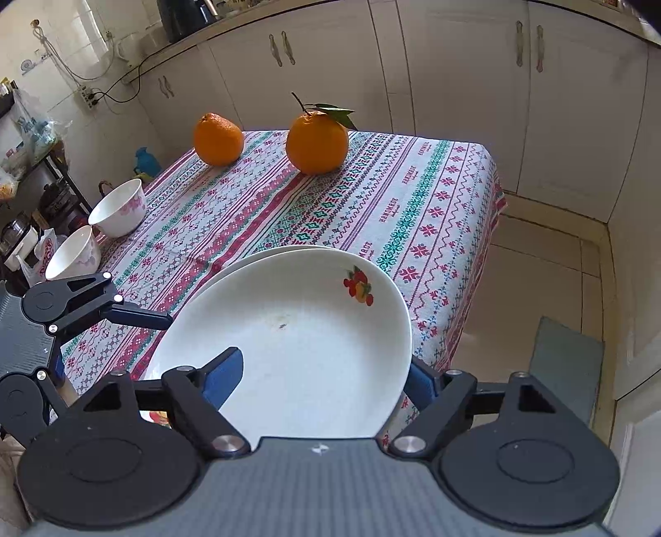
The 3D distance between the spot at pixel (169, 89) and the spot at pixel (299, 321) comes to 1742 mm.
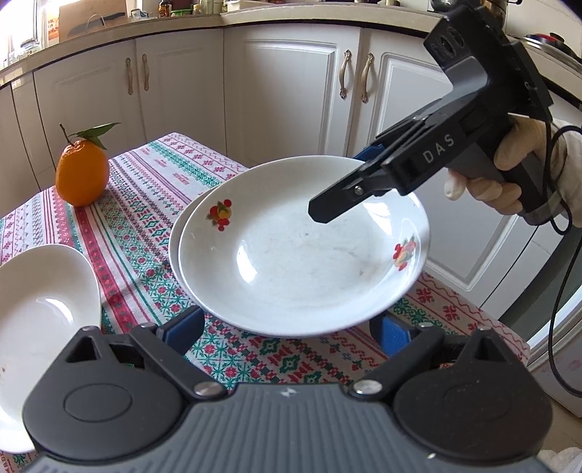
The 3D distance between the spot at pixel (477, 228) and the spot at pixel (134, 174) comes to 758 mm.
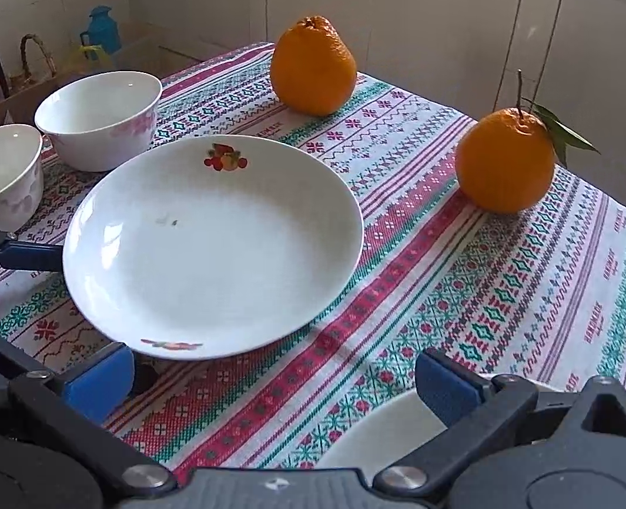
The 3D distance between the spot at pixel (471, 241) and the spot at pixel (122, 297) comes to 238 mm.
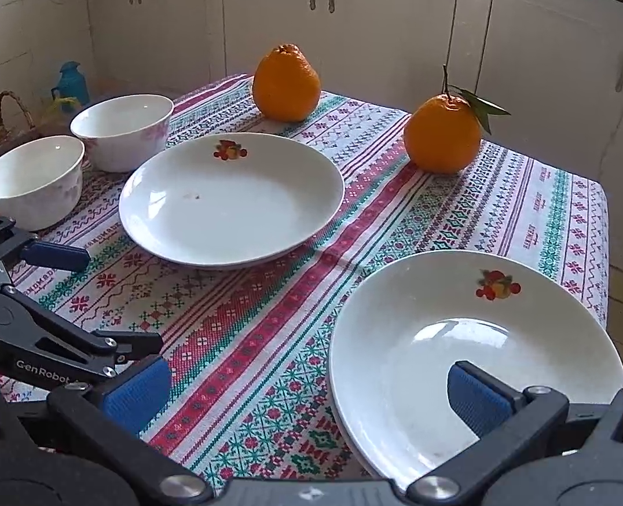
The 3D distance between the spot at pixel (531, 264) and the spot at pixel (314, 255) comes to 184 mm.
